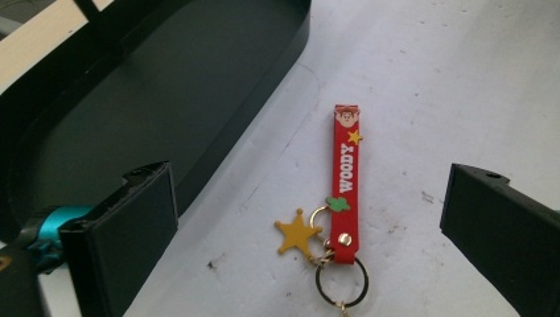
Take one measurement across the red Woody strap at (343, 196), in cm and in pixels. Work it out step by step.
True size ≈ 10.5 cm
Edge pixels: (342, 263), (346, 106)
Apparent size = √((346 − 342)² + (263 − 106)²) = 157 px
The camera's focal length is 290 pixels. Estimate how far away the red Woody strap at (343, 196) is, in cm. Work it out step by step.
Depth = focal length × true size ÷ apparent size = 290 × 10.5 ÷ 157 = 19.4 cm
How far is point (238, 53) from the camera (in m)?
0.248
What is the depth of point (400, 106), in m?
0.220
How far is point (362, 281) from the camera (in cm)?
17.0
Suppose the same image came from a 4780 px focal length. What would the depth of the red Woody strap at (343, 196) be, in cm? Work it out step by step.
Depth = focal length × true size ÷ apparent size = 4780 × 10.5 ÷ 157 = 319.7 cm
